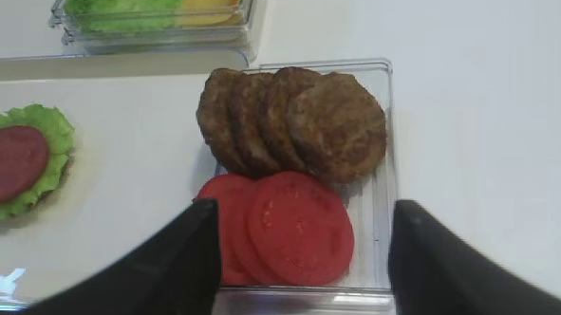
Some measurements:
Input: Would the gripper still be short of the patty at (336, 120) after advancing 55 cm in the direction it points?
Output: Nope.
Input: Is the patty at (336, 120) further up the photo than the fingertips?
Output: Yep.
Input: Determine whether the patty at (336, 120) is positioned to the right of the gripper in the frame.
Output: Yep.
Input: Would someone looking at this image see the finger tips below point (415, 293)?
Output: Nope.
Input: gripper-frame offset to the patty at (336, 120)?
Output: 2.5 cm to the right / 5.1 cm down / 23.6 cm forward.
